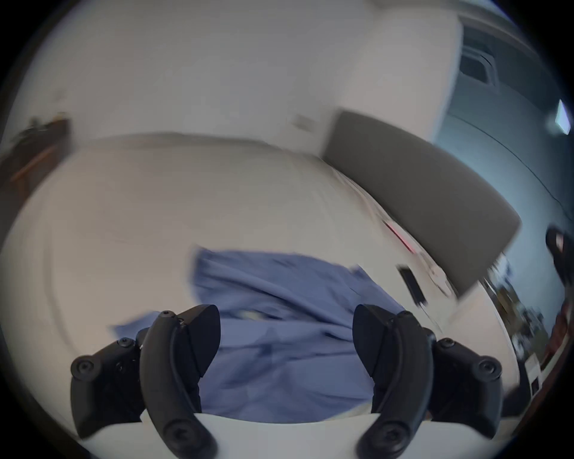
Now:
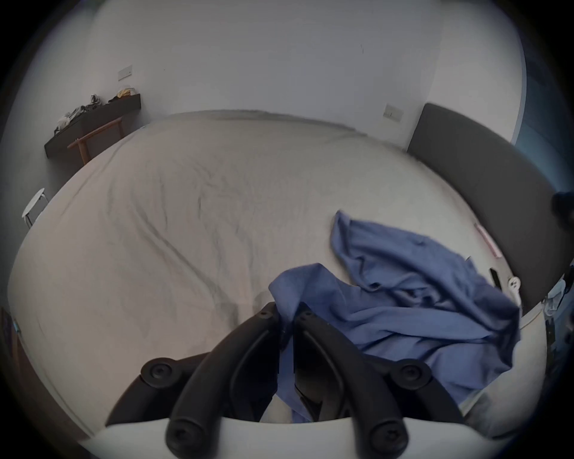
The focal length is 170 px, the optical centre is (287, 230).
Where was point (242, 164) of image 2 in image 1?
[136, 206]
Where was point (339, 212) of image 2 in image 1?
[199, 248]
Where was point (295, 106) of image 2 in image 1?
[207, 126]
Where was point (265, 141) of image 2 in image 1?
[162, 175]
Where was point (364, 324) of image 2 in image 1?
hidden
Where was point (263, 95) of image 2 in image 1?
[177, 116]
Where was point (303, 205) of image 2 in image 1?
[173, 242]
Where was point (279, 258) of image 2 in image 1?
[149, 289]
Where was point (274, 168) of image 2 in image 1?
[160, 207]
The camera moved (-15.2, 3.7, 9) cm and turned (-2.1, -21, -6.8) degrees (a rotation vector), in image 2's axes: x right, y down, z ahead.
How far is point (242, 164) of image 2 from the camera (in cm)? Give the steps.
Same point in image 1: (136, 206)
Lens distortion: too large to triangulate
Depth by eye ≈ 38.4 cm
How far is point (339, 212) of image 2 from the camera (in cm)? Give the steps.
Same point in image 1: (199, 248)
Lens distortion: too large to triangulate
Depth by eye ≈ 29.2 cm
